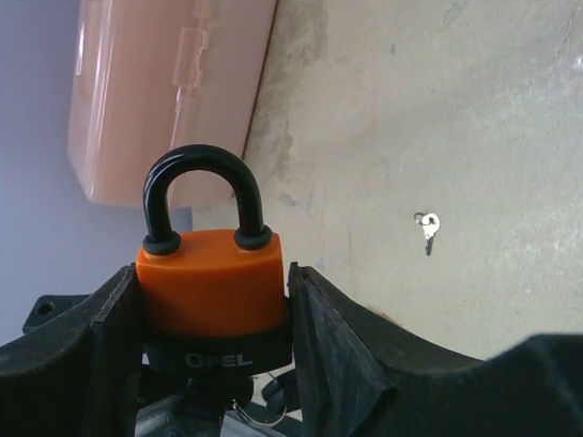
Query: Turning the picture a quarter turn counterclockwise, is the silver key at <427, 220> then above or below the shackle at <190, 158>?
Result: above
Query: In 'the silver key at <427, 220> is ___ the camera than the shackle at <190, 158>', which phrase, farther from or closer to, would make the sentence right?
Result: farther from
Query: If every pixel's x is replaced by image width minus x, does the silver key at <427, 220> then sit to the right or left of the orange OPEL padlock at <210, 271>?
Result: left
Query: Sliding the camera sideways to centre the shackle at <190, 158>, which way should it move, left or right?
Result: left
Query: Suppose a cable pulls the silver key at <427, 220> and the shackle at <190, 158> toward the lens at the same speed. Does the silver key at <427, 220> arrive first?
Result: no
